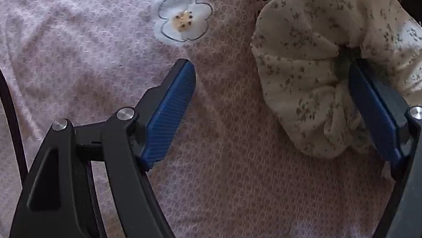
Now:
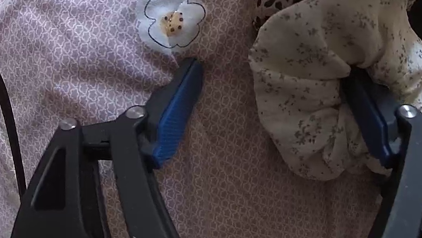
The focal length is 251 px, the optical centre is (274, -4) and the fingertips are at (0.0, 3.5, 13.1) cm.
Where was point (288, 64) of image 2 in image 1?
[285, 48]
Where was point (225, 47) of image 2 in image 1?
[234, 38]
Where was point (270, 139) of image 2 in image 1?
[277, 120]
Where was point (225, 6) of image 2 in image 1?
[230, 3]
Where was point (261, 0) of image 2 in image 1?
out of view
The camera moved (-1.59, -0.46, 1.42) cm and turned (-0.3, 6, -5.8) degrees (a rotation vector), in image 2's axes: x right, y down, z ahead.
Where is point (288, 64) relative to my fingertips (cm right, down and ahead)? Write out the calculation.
In image 1: (285, 48)
Lens distortion: small
Without the rotation = (285, 48) rotated by (0.3, -6, 5.8) degrees = (253, 46)
Disparity in x = 253 - 288 = -35 px
Pixels from centre = 253 - 274 = -21 px
Depth = (focal length × move right - pixels from centre × move ahead) / disparity = (251 × (-1.59) - (-21) × 1.42) / (-35) = (-399.09 - (-29.82)) / (-35) = -369.27 / (-35) = 10.6 cm
Right of the camera ≈ 0.6 cm
Down from the camera ≈ 3.0 cm
Offset = (right, down, depth) - fingertips = (0.6, 3.0, 10.6) - (0.0, 3.5, 13.1) = (0.6, -0.5, -2.5) cm
Between the fingers? maybe
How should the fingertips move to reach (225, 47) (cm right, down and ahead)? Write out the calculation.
In image 1: (234, 38)
Lens distortion: small
Without the rotation = (234, 38) rotated by (0.3, -6, 5.8) degrees = (202, 32)
Disparity in x = 202 - 225 = -23 px
Pixels from centre = 202 - 274 = -72 px
Depth = (focal length × move right - pixels from centre × move ahead) / disparity = (251 × (-1.59) - (-72) × 1.42) / (-23) = (-399.09 - (-102.24)) / (-23) = -296.85 / (-23) = 12.9 cm
Right of the camera = (x - centre x) × depth / focal length = (225 - 274) × 12.9 / 251 = -2.5 cm
Down from the camera = (y - centre y) × depth / focal length = (47 - (-4)) × 12.9 / 251 = 2.6 cm
Offset = (right, down, depth) - fingertips = (-2.5, 2.6, 12.9) - (0.0, 3.5, 13.1) = (-2.5, -0.9, -0.2) cm
Between the fingers? maybe
